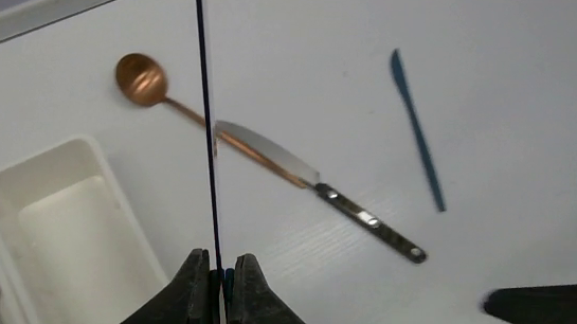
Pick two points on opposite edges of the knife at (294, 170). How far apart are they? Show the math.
Physical size ≈ 23.1 cm
Edge pixels: (218, 120), (425, 255)
Size in pixels = √((425 - 218)² + (255 - 120)²) = 247 px
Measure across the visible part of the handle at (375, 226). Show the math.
Physical size ≈ 11.8 cm
Edge pixels: (317, 185), (423, 260)
Size in pixels = √((423 - 317)² + (260 - 185)²) = 130 px
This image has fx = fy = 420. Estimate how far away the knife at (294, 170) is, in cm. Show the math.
Distance = focal length × physical size / size in pixels = 420 × 23.1 / 247 = 39.3 cm
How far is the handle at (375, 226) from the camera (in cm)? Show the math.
Distance = focal length × physical size / size in pixels = 420 × 11.8 / 130 = 38.1 cm
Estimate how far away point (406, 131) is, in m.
0.419
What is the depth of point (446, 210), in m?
0.397
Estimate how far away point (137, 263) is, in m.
0.354
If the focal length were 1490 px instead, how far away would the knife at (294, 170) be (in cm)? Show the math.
Distance = focal length × physical size / size in pixels = 1490 × 23.1 / 247 = 139.3 cm
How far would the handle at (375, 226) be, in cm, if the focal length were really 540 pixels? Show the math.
Distance = focal length × physical size / size in pixels = 540 × 11.8 / 130 = 49.0 cm
